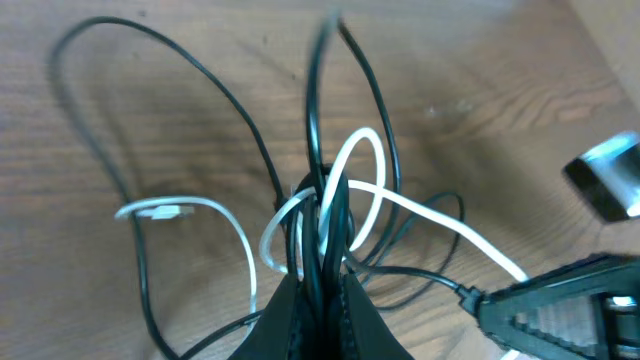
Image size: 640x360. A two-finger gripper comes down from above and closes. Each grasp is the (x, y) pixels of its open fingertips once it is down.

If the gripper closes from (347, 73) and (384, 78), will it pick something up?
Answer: Yes

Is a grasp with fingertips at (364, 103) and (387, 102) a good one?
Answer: Yes

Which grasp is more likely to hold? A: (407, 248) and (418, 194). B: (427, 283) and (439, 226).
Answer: A

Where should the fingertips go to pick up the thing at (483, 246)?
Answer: [[434, 240], [436, 207]]

